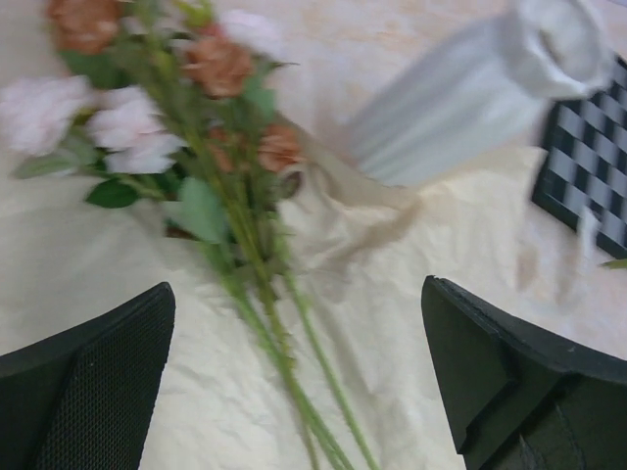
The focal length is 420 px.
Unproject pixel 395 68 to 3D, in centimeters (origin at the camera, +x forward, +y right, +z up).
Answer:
(49.3, 9.5, 19.4)

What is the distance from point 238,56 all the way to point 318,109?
6.24 inches

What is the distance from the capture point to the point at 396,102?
305 mm

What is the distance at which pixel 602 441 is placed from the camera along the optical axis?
0.06 meters

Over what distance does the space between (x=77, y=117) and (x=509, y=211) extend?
1.338 feet

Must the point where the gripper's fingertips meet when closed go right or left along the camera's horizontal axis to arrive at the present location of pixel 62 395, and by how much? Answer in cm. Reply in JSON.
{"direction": "left", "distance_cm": 4.3}

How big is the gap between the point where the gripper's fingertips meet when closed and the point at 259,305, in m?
0.23

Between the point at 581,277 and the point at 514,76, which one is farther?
the point at 581,277

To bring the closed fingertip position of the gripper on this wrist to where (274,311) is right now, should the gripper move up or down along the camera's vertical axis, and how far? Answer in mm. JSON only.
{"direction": "down", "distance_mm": 46}

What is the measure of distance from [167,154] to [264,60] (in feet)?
0.41

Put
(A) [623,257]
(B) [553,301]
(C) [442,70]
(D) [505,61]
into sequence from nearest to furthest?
(D) [505,61]
(C) [442,70]
(B) [553,301]
(A) [623,257]

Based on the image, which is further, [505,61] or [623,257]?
[623,257]

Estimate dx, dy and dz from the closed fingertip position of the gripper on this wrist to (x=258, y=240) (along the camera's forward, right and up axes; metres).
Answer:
(0.187, -0.041, 0.015)

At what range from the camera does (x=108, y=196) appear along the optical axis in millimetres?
316

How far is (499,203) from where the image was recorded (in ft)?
1.47

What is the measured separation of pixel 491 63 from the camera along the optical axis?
0.24m

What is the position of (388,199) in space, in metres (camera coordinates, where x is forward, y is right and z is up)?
(0.403, 0.071, 0.034)

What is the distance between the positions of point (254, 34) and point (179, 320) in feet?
0.81

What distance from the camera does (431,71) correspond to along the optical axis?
0.27 meters

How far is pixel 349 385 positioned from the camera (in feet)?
1.28

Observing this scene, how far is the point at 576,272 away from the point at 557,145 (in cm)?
16.7

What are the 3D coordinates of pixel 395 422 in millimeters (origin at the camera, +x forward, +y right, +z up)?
(387, 75, -172)

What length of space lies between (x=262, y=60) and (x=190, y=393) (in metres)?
0.28

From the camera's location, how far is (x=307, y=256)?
39.8cm

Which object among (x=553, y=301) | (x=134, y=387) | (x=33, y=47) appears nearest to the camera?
(x=134, y=387)

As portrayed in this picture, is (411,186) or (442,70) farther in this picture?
(411,186)

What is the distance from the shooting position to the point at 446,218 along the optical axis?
0.44 m
